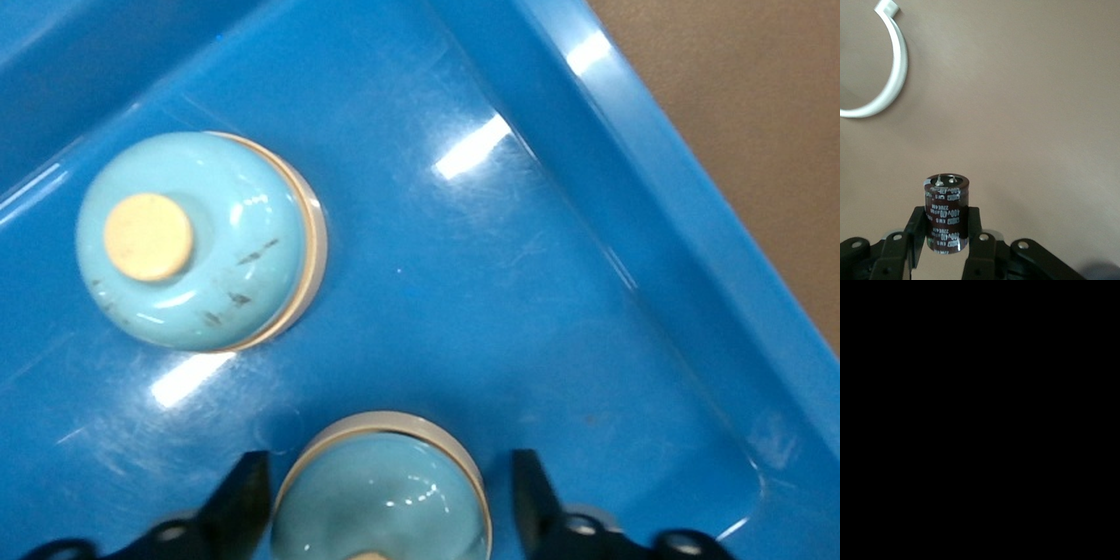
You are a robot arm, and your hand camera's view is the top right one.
Please, the length of the capacitor at column 945, row 210? Roughly is fine. Reply in plain English.
=> It measures roughly 0.05 metres.
Tell me the width of the capacitor at column 945, row 210 in the real world. Roughly is fine. Reply in plain English.
=> I'd say 0.03 metres.
How far from the camera would you say the capacitor at column 945, row 210 is? Roughly is fine. Reply in plain English.
=> Approximately 0.14 metres.
